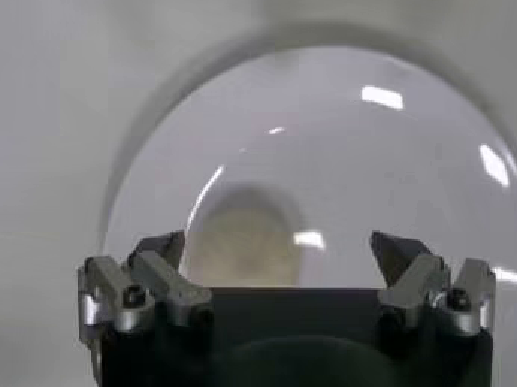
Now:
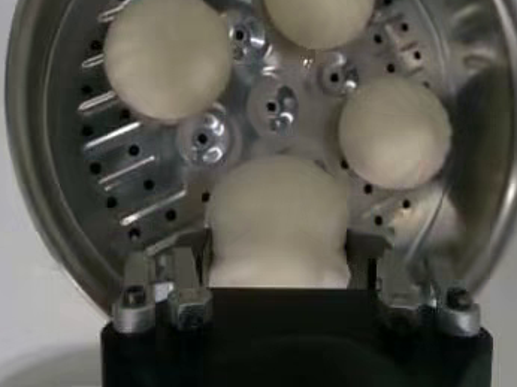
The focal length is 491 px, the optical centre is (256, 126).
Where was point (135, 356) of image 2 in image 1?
on the gripper
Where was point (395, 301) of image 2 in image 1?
on the gripper
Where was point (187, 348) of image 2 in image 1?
on the gripper
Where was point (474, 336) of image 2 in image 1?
on the gripper
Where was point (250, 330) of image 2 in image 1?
on the gripper
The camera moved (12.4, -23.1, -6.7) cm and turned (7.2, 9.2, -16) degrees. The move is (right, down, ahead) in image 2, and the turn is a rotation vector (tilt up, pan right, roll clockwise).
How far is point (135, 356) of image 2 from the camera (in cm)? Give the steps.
In image 1: it moves with the camera, so can't triangulate
Depth ≈ 13.3 cm
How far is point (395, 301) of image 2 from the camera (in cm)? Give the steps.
In image 1: it moves with the camera, so can't triangulate
Depth ≈ 15.3 cm
